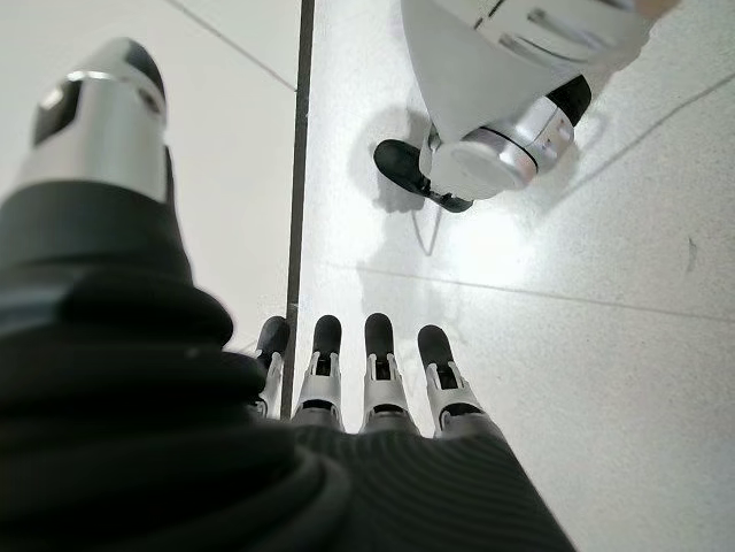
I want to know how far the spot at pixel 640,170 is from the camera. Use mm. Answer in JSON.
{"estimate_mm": 534}
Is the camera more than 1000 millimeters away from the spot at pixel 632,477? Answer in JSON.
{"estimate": false}
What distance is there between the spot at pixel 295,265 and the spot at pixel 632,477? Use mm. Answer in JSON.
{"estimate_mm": 645}
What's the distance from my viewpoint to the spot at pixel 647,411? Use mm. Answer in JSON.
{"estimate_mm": 571}
